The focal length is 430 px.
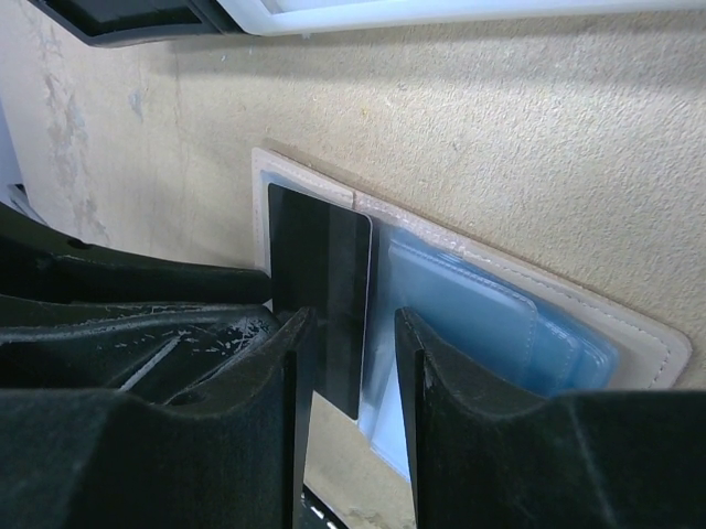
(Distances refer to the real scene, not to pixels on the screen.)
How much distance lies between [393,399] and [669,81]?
0.130 metres

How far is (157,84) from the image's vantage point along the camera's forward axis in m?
0.224

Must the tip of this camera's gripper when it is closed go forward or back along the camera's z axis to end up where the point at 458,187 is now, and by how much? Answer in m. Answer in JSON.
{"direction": "back", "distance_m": 0.024}

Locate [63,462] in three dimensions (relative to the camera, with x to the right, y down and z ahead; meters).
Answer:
(-0.022, 0.014, 0.031)

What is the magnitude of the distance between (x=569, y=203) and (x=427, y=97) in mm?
49

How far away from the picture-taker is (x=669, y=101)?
3.43 inches

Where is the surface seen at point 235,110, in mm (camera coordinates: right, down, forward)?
(-54, -69, 186)

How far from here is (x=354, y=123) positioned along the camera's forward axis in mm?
144

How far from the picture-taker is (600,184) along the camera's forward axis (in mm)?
100

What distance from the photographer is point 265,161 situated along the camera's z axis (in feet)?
0.598

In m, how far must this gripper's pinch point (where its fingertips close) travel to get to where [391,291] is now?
0.015

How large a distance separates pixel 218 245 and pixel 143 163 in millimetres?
85

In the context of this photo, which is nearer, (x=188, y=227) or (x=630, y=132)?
(x=630, y=132)

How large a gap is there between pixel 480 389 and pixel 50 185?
495 millimetres

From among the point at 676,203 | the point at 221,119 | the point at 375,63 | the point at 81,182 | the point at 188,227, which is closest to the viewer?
the point at 676,203

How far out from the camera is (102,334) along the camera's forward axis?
0.144 metres

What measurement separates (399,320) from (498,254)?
0.114 feet

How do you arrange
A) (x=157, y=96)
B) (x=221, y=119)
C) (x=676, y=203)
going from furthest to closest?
(x=157, y=96)
(x=221, y=119)
(x=676, y=203)

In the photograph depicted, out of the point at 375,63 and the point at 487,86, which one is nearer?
the point at 487,86

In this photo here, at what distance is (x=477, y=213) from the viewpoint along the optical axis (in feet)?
0.407

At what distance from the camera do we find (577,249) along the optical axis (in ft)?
0.355

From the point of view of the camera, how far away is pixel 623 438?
0.032 meters

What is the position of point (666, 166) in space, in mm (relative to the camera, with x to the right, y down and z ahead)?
(65, -22, 91)

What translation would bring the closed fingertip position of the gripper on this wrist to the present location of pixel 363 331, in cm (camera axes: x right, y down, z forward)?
(0.2, 0.6, 1.0)

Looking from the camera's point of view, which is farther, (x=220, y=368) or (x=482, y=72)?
(x=220, y=368)

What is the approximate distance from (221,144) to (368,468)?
166 millimetres

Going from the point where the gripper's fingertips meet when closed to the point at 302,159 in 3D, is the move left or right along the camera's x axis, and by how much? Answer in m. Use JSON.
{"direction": "left", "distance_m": 0.021}
